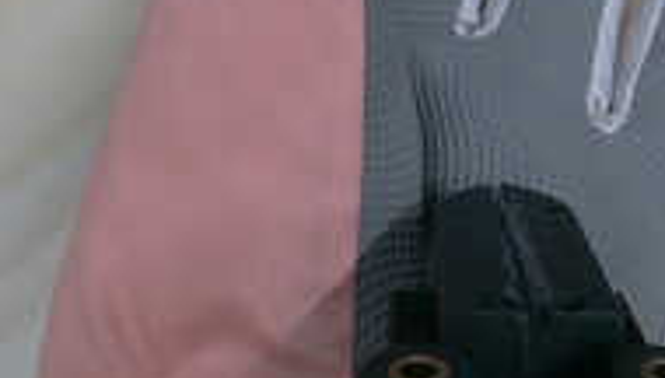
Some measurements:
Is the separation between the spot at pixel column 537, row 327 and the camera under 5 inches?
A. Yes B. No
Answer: A. Yes
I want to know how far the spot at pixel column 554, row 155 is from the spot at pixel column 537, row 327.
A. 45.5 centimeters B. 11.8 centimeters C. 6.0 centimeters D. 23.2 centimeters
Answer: C. 6.0 centimeters
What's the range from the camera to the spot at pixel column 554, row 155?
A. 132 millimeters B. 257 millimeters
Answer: A. 132 millimeters
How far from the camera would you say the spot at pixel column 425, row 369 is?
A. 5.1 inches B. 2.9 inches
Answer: B. 2.9 inches
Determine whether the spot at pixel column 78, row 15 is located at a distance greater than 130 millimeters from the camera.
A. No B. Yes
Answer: B. Yes
